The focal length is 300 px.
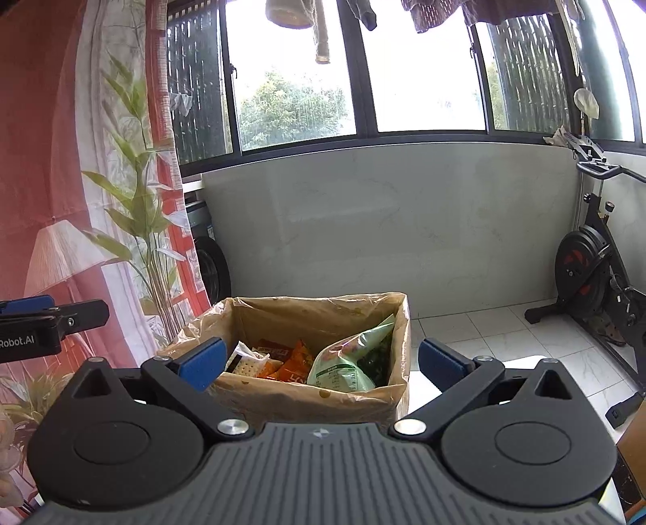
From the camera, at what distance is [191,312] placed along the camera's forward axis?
0.910 m

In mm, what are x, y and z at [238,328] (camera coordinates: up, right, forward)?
(-108, -148, 513)

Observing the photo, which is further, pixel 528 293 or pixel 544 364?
pixel 528 293

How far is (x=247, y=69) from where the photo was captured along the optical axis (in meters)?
1.438

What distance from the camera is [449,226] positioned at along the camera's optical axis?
1527mm

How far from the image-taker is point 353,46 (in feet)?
4.463

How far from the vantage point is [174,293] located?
0.837 meters

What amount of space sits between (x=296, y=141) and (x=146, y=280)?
1.182 meters

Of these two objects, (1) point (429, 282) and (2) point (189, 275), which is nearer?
(2) point (189, 275)

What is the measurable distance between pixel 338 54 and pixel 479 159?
97.2 cm

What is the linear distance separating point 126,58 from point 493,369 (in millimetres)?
1000

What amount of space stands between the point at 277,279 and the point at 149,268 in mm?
1010

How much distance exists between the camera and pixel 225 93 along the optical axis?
1.490 meters

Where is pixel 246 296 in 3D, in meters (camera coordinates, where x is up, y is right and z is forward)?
(-0.173, -0.449, 1.768)

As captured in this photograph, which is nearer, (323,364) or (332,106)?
(323,364)

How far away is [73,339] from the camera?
47.1 centimetres

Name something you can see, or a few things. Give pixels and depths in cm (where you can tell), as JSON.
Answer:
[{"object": "green snack bag", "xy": [345, 361], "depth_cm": 33.1}, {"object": "cracker pack", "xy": [246, 365], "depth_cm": 40.8}, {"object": "exercise bike", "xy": [597, 275]}, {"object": "clear plastic bag", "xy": [306, 397]}]

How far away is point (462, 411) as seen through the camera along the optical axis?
6.2 cm
